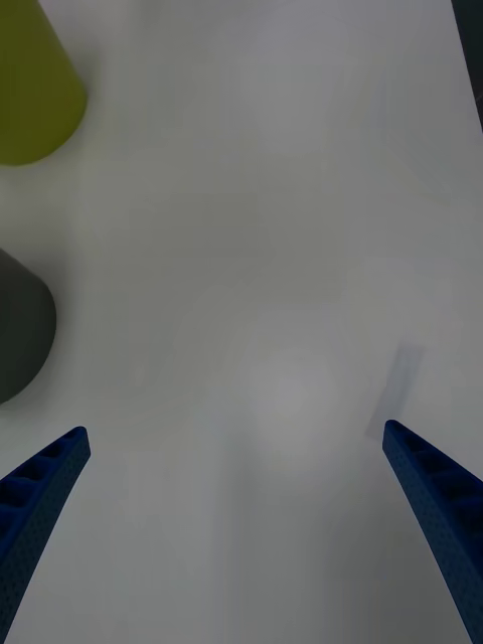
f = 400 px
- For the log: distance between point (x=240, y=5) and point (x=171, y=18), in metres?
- Estimated: 0.094 metres.
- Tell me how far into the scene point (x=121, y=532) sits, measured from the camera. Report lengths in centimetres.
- Somewhere near 33.6 centimetres.
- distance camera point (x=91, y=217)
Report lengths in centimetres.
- Its depth is about 45.2 centimetres.
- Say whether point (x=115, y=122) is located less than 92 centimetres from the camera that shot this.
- Yes
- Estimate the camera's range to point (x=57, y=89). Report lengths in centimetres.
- The depth is 45.3 centimetres.
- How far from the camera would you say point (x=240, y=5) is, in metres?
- Maybe 0.497 metres.
